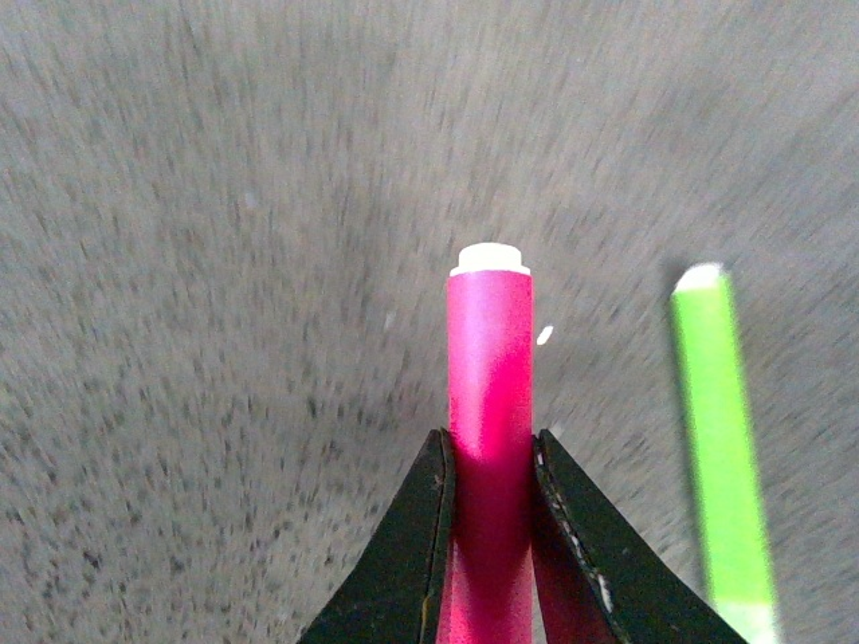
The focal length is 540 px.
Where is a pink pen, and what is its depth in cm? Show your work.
Location: (490, 301)
Edges: (452, 443), (530, 444)
Size in the image = sqrt((530 - 452)^2 + (444 - 443)^2) = 78 px
Actual size: about 1.3 cm
Depth = focal length * actual size / size in the image = 540 * 1.3 / 78 = 9.0 cm
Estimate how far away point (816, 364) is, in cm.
20.1
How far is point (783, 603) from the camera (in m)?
0.168
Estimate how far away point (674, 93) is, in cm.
23.7
